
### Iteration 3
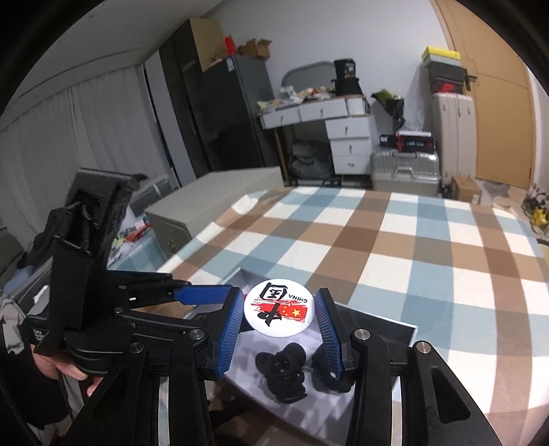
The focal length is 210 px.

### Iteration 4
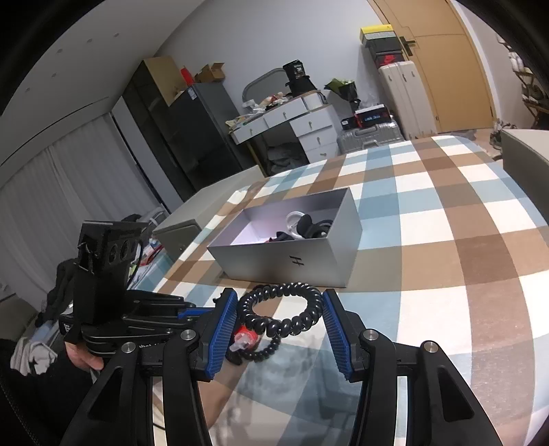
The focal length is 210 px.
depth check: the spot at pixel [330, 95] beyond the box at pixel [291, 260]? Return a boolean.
true

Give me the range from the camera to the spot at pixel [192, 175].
96.7 in

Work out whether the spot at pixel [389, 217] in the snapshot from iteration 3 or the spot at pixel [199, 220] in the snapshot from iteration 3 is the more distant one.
the spot at pixel [199, 220] in the snapshot from iteration 3

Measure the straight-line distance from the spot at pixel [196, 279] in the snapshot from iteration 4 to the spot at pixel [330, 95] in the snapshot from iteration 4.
78.3 in

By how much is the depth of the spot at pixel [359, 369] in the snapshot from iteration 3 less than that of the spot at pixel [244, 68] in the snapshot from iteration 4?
65.4 in

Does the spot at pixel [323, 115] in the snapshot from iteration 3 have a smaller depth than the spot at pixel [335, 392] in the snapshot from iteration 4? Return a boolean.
false

